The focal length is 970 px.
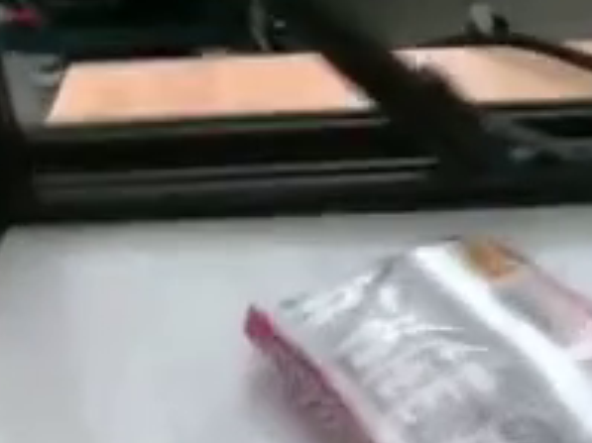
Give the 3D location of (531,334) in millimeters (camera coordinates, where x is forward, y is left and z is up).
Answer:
(293, -73, -35)

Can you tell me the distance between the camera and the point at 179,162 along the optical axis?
0.47m

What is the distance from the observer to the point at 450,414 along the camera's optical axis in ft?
0.88

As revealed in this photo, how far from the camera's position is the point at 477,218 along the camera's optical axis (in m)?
0.43

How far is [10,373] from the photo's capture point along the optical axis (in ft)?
1.17

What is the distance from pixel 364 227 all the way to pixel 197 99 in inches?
5.98

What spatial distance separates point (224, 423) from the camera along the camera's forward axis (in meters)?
0.33

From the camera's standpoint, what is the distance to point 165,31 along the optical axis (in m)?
2.61

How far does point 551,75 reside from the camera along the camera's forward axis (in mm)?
542

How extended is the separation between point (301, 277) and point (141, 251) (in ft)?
0.24

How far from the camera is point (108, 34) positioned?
2595mm

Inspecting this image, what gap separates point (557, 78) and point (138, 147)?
23.2 centimetres

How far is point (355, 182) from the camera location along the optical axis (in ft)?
1.42

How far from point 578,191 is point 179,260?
17.9cm

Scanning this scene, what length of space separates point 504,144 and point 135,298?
0.17m

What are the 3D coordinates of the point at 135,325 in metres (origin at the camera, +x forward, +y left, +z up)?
(0.378, 0.063, -0.041)

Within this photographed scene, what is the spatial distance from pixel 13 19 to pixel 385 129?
7.770 ft

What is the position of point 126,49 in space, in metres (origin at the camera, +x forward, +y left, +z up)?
(2.549, 0.430, 0.431)
